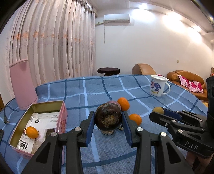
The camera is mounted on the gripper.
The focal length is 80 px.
### What's the depth of the table at (107, 85) in this frame?
A: 0.45 m
B: 0.98 m
C: 0.09 m
D: 0.20 m
A

### farther from camera: point (140, 140) or point (74, 76)?
A: point (74, 76)
B: point (140, 140)
A

### Let me know the depth of point (54, 61).
A: 0.60 m
B: 1.04 m
B

### Check whether the distance from the camera to point (84, 50) is below 1 m.
A: No
B: Yes
A

### Depth estimate for point (91, 27), please.
A: 0.69 m
B: 1.81 m
C: 1.12 m
D: 2.93 m
B

### If you stretched a string from point (77, 30) straight to the table at (107, 85), how long would it be?
A: 3.18 m
B: 1.70 m
B

